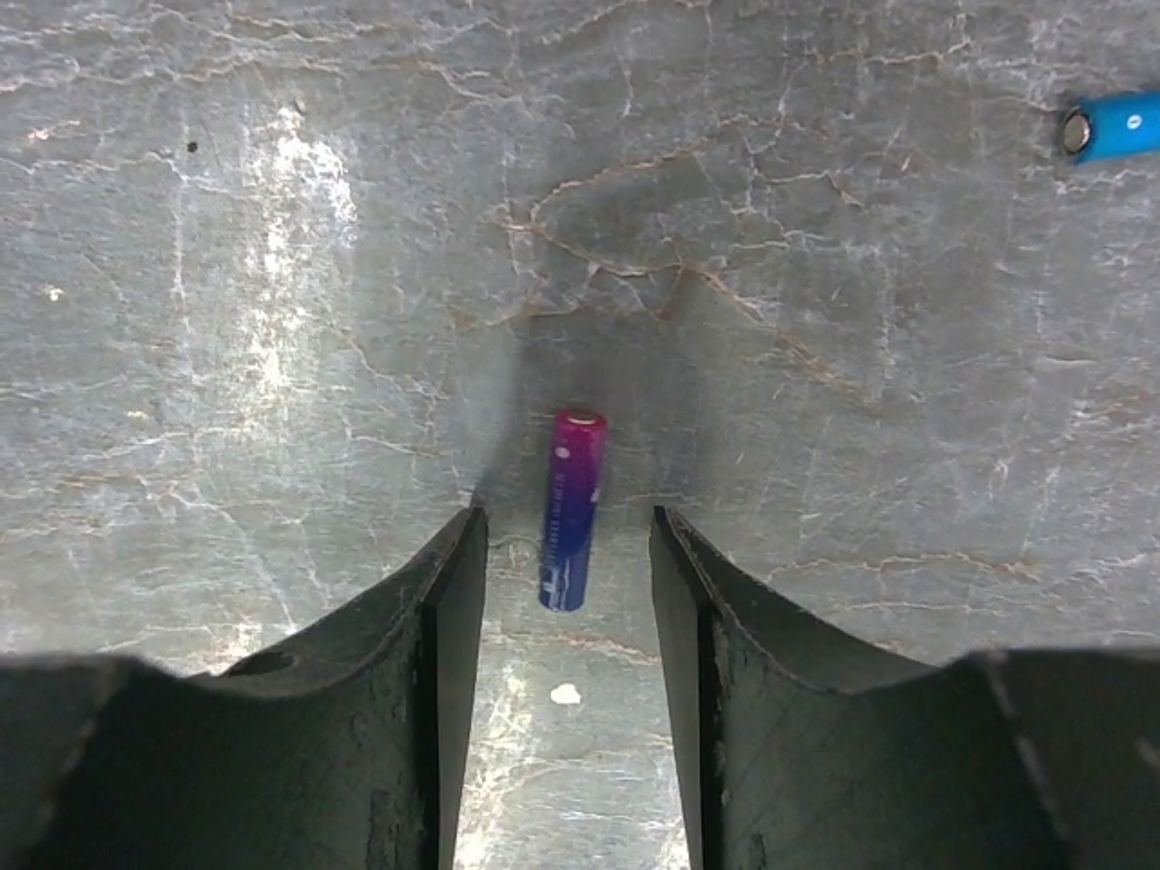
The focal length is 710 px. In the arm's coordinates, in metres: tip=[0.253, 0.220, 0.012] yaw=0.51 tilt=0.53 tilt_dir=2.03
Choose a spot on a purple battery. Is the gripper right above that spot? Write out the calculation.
Purple battery: at (582, 434)
Where the gripper would land: (566, 522)
Error right in the picture ~ 0.003 m
Error up in the picture ~ 0.020 m
Picture right, in the arm's axes = (cos(yaw), sin(yaw)) = (cos(0.51), sin(0.51)) = (0.873, 0.488)
Picture up, in the arm's axes = (-sin(yaw), cos(yaw)) = (-0.488, 0.873)
Move = error right * picture right + error up * picture up = 0.003 * (0.873, 0.488) + 0.020 * (-0.488, 0.873) = (-0.007, 0.019) m
Target = tip + move = (0.253, 0.220) + (-0.007, 0.019) = (0.246, 0.239) m
Distance to move = sqrt((-0.007)**2 + 0.019**2) = 0.02025 m
Lined up (within 0.02 m)? 0.02025 >= 0.02, so no
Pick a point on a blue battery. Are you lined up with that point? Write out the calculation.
Blue battery: at (1106, 127)
Where the gripper would land: (566, 522)
Error right in the picture ~ 0.092 m
Error up in the picture ~ 0.077 m
Picture right, in the arm's axes = (cos(yaw), sin(yaw)) = (cos(0.51), sin(0.51)) = (0.873, 0.488)
Picture up, in the arm's axes = (-sin(yaw), cos(yaw)) = (-0.488, 0.873)
Move = error right * picture right + error up * picture up = 0.092 * (0.873, 0.488) + 0.077 * (-0.488, 0.873) = (0.043, 0.112) m
Target = tip + move = (0.253, 0.220) + (0.043, 0.112) = (0.296, 0.332) m
Distance to move = sqrt(0.043**2 + 0.112**2) = 0.120 m
Lined up (within 0.02 m)? 0.120 >= 0.02, so no
